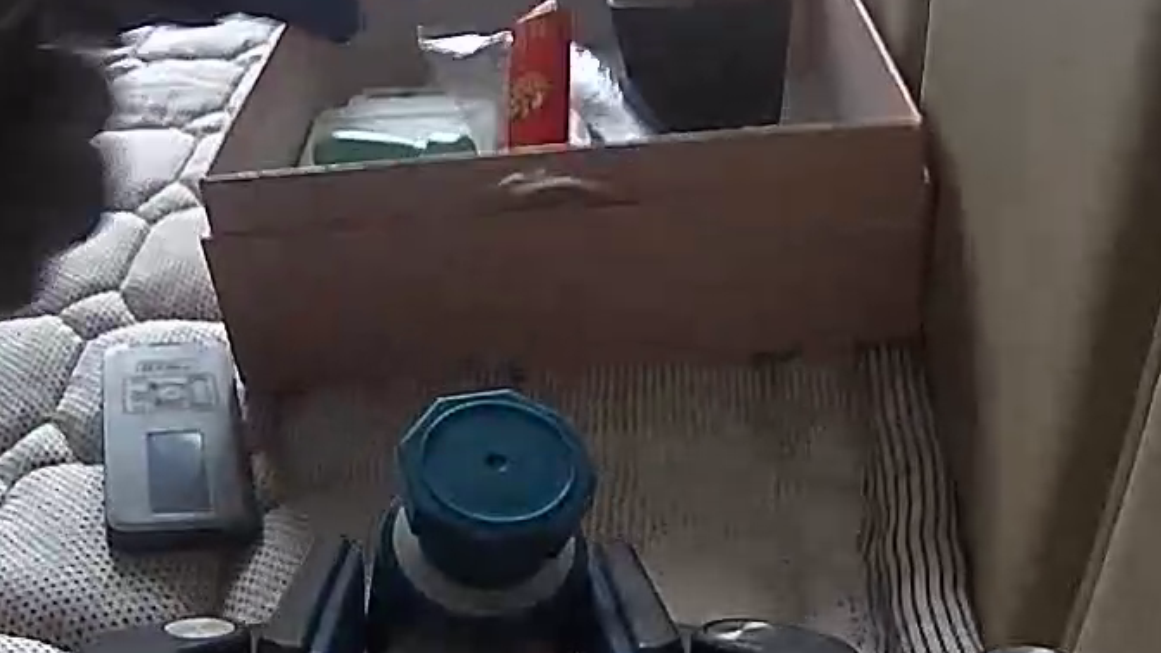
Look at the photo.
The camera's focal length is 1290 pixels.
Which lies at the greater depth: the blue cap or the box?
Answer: the box
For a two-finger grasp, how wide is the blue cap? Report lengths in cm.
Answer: around 1.8 centimetres
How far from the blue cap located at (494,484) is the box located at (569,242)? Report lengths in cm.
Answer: around 23.2 centimetres
